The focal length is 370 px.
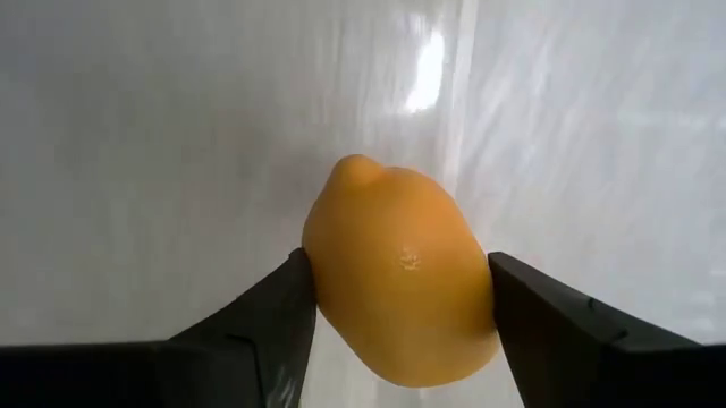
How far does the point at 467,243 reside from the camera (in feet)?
0.314

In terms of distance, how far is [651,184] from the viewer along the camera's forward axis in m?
0.185

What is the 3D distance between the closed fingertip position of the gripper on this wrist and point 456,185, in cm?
7.6

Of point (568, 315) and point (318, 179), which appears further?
point (318, 179)

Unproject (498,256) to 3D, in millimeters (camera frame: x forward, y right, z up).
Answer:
(101, 36, -14)

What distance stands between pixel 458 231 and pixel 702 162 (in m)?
0.174

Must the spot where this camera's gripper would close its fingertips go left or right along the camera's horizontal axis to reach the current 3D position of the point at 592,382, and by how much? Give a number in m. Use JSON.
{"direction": "right", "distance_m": 0.028}

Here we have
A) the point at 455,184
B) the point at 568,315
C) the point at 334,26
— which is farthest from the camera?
the point at 455,184

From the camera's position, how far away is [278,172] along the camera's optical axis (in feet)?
0.530

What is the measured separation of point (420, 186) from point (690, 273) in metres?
0.201

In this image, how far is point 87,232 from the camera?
15.8 centimetres

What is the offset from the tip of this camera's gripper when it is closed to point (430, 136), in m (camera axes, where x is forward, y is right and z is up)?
(0.056, 0.018, 0.049)

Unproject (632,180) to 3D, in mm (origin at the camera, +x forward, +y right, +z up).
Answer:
(183, 133, 13)

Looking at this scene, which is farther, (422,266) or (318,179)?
(318,179)

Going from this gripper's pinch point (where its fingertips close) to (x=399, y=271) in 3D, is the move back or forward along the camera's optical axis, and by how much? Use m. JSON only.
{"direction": "back", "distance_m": 0.023}

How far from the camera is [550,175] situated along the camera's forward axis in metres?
0.177

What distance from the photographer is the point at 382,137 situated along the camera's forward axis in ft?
0.535

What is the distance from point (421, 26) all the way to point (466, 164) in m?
0.063

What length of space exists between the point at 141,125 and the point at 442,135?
0.127 m

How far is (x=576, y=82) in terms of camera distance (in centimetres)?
16.7

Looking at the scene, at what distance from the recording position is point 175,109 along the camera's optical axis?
0.150 m

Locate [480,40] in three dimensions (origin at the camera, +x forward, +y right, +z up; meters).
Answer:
(0.157, 0.049, 0.071)

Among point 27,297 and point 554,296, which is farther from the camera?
point 27,297

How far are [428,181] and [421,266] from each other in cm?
2.5

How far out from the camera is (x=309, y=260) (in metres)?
0.099

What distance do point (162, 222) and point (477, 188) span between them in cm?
14.2

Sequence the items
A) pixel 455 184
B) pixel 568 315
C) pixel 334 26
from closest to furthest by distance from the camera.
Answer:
1. pixel 568 315
2. pixel 334 26
3. pixel 455 184
